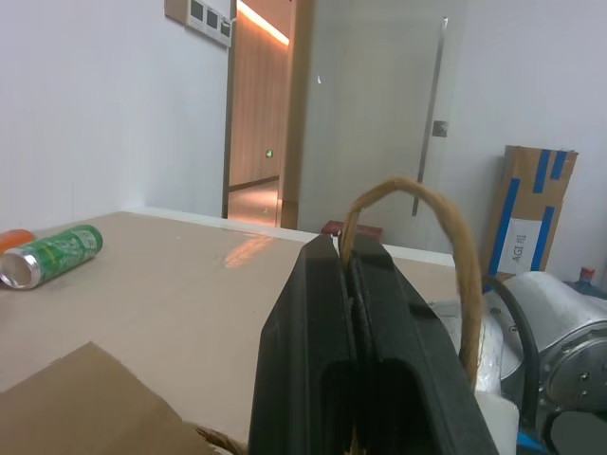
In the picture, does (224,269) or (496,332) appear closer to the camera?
(496,332)

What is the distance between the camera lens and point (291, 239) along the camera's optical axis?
83.5cm

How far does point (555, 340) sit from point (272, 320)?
0.21 metres

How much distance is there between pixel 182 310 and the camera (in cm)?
46.4

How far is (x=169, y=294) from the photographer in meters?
0.51

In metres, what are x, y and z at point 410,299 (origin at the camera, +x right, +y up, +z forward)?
(0.019, -0.013, 0.067)

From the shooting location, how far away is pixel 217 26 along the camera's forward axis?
123.6 centimetres

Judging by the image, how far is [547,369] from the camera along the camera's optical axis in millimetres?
206

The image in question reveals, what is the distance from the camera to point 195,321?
17.22 inches

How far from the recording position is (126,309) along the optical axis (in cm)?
45.2

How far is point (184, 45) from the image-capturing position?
1.06 metres

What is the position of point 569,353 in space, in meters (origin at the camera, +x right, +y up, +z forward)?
(0.145, -0.069, 0.203)

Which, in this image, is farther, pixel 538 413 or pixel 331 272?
pixel 538 413

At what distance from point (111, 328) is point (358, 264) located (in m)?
0.41

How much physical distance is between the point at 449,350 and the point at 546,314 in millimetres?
200

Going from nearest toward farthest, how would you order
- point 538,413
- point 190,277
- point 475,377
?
point 475,377
point 538,413
point 190,277

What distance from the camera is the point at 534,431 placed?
20.8cm

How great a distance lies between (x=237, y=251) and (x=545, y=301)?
561 millimetres

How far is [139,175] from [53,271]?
51.5cm

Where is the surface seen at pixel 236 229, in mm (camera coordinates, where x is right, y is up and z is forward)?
(-154, -5, 864)

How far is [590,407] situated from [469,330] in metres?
0.20

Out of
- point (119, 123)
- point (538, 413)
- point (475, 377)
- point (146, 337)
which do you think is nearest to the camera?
point (475, 377)

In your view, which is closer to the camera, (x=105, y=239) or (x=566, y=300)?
(x=566, y=300)
